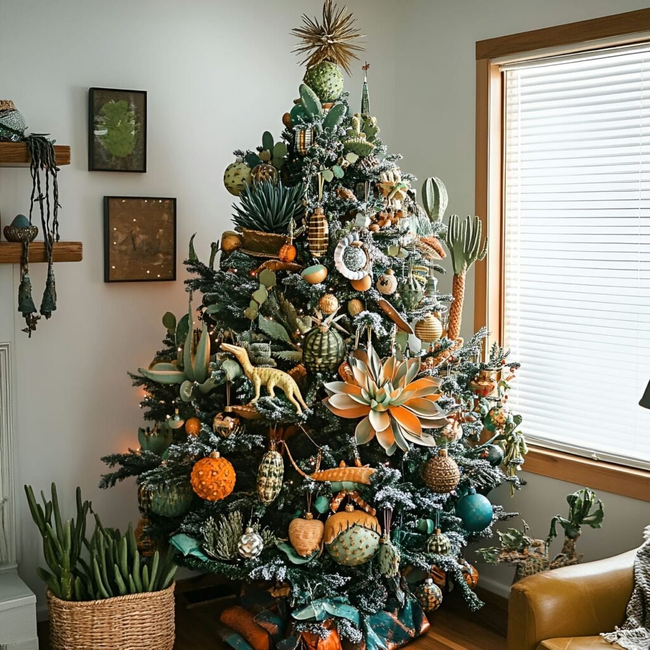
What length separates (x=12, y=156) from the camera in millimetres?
2623

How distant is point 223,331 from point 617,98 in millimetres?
1645

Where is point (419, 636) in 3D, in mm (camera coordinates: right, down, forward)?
(354, 1160, 2982)

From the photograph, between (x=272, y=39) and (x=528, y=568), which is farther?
(x=272, y=39)

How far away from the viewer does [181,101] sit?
3.21 m

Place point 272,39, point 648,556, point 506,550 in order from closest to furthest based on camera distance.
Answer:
point 648,556 < point 506,550 < point 272,39

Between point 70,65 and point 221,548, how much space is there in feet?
5.99

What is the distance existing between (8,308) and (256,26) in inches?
60.9

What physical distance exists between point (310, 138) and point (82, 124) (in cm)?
95

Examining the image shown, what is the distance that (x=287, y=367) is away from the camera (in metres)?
2.68

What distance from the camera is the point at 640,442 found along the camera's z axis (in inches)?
114

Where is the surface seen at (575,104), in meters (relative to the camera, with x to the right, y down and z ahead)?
(0.95, -0.84, 3.03)

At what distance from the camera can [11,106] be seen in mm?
2658

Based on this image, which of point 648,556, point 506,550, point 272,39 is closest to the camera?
point 648,556

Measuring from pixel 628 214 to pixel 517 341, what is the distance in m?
0.70

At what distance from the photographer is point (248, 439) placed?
2.53 metres

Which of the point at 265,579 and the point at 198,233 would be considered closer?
the point at 265,579

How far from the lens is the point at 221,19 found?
3.28 m

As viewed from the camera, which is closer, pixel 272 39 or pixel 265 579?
pixel 265 579

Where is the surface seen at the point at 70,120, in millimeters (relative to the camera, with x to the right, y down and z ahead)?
(-948, -761, 2977)

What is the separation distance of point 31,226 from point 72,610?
128cm

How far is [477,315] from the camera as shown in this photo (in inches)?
132

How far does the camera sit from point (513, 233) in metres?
3.31
